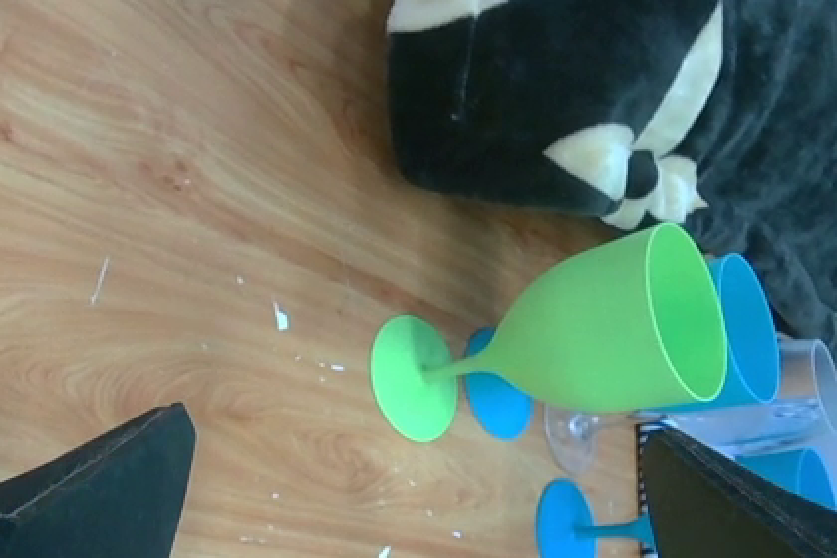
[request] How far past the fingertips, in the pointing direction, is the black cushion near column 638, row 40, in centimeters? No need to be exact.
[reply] around 30 centimeters
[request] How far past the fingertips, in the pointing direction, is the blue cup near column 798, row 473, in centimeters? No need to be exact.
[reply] around 15 centimeters
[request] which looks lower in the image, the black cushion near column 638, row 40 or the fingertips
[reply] the fingertips
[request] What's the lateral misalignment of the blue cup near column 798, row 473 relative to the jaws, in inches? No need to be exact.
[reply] 8 inches right
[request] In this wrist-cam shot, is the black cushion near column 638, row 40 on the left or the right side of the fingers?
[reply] right
